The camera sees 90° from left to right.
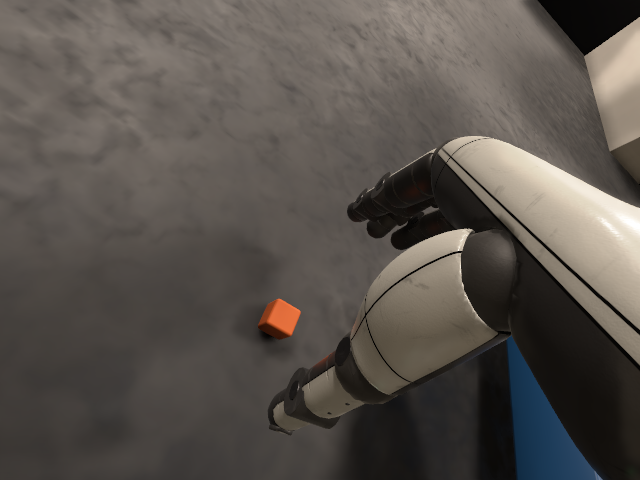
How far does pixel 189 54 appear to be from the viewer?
1.200ft

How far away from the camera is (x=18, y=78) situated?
26.6 cm

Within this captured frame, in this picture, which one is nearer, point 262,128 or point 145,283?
point 145,283

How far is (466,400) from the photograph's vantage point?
0.384 m

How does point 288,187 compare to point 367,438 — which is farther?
point 288,187

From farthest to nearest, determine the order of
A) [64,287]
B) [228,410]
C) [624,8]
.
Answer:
1. [624,8]
2. [228,410]
3. [64,287]

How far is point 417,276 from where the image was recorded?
103 mm

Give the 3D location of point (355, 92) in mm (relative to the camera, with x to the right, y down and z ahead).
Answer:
(56, -231, 505)

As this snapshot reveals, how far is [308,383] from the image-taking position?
0.510 ft

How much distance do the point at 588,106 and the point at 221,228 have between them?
163.2 cm

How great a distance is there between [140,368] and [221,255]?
10.9cm

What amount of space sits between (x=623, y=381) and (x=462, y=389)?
1.240 feet

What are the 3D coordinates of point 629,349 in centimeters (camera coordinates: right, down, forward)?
(5.9, 2.1, 6.1)

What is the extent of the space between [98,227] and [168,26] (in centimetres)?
25.8

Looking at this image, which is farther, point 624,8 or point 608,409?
point 624,8

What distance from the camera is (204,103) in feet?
1.152

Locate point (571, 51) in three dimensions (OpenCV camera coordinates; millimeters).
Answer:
(1220, -914, 1560)

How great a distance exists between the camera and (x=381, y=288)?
0.376 ft

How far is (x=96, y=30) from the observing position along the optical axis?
318mm

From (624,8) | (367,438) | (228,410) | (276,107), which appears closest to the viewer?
(228,410)

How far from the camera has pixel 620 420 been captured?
0.200 feet

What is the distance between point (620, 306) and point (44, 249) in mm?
309

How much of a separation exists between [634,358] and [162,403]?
0.866ft
